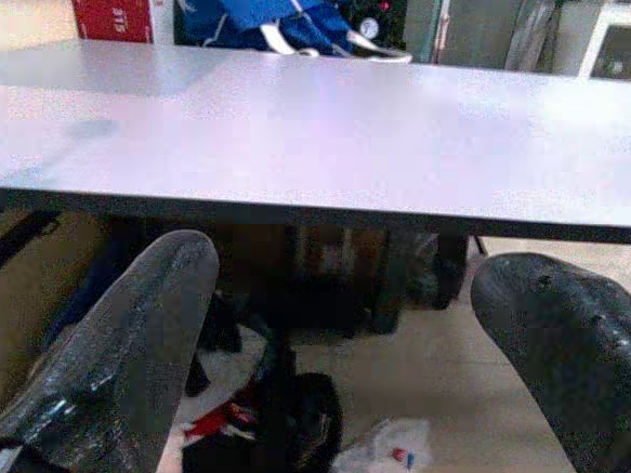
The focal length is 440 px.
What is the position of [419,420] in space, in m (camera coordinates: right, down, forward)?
(0.225, 0.399, 0.946)

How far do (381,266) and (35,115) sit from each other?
83.4 cm

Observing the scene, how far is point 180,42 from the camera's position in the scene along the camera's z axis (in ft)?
3.261

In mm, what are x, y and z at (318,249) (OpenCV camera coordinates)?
(9, 36, 1229)

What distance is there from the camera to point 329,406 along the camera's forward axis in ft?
2.800

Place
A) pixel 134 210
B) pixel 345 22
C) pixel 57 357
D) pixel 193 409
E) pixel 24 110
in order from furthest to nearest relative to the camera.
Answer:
pixel 345 22 > pixel 193 409 > pixel 24 110 > pixel 134 210 > pixel 57 357

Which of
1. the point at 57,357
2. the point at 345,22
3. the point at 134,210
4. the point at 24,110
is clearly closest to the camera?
the point at 57,357

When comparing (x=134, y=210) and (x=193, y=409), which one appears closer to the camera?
(x=134, y=210)

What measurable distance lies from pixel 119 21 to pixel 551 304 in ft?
3.272

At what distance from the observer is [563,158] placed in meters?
0.408

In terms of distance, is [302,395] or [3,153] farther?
[302,395]

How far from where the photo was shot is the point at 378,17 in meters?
1.121

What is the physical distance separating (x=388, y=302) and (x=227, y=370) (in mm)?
496

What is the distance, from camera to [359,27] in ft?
3.686

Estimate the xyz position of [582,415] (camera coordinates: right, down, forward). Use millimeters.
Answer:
(43, 29, 71)

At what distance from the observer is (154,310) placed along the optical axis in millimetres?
70

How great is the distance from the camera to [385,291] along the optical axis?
1.122 meters

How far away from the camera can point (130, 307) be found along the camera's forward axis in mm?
68

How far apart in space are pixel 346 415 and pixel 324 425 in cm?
14.9

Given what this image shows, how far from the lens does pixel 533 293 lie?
83mm

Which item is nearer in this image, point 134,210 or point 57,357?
point 57,357

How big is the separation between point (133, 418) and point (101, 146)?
0.328 m

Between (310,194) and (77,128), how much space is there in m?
0.229
